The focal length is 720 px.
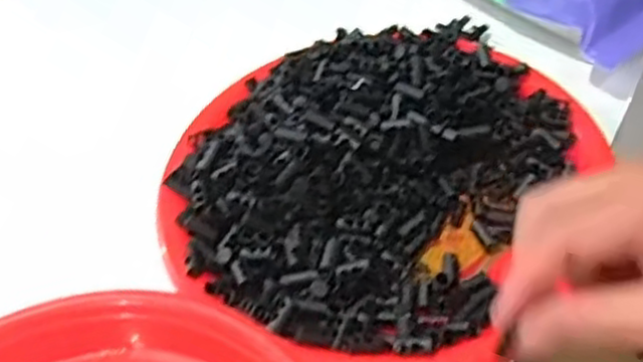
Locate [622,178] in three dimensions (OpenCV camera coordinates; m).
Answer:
(0.110, -0.001, 0.258)

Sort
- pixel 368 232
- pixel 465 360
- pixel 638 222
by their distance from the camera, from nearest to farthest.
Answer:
pixel 638 222
pixel 465 360
pixel 368 232

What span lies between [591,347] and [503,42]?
34.3cm

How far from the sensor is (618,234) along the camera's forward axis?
0.25 metres

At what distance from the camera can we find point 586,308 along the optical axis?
255mm

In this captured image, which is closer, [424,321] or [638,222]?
[638,222]

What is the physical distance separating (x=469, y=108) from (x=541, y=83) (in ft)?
0.22

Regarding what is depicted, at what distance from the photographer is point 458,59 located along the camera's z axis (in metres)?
0.45

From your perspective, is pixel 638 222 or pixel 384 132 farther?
pixel 384 132

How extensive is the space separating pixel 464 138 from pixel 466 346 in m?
0.13

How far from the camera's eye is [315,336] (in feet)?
1.17

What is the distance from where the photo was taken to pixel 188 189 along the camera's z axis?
423mm

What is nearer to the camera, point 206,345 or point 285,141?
point 206,345

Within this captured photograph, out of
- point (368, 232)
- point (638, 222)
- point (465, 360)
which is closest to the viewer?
point (638, 222)

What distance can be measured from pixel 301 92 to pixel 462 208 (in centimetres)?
12.2

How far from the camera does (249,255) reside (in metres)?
0.39

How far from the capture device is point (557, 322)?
10.13 inches

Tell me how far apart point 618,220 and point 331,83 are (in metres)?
0.23

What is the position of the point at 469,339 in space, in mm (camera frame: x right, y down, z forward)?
(72, 76, 348)

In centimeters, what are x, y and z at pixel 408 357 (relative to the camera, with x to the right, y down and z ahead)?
(4.2, 8.3, 34.2)

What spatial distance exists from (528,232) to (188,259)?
190 millimetres

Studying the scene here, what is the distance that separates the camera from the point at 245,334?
0.36m

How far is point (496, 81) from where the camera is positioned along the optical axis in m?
0.44
